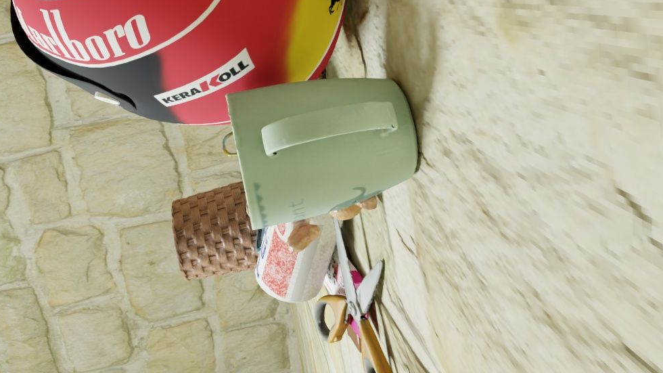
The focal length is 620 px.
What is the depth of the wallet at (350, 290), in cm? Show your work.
Endpoints: (339, 229), (353, 342)
Real span ≈ 13.6 cm
Span in pixels = √((353 − 339)² + (342 − 229)²) = 114 px
Depth = focal length × real span / span in pixels = 620 × 13.6 / 114 = 74.0 cm
